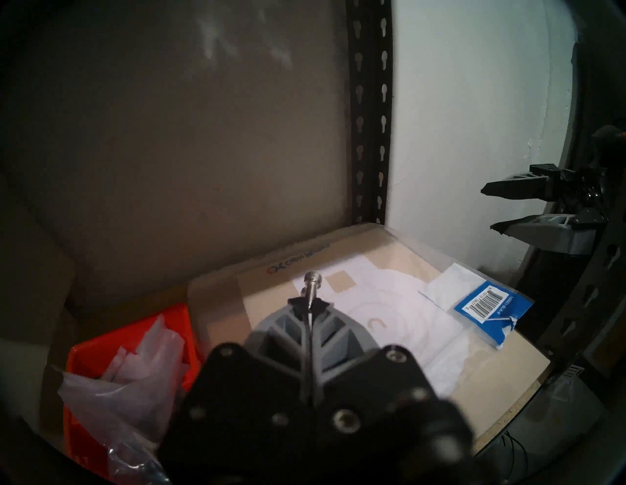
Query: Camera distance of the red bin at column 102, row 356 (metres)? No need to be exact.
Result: 0.15 m
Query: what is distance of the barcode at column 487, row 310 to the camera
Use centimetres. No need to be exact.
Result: 17 cm
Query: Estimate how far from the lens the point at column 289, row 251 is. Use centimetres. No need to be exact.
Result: 28 cm
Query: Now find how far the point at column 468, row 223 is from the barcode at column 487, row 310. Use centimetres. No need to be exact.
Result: 49 cm
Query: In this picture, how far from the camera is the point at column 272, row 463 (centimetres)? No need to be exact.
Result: 4 cm
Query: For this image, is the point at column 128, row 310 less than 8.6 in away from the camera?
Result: no
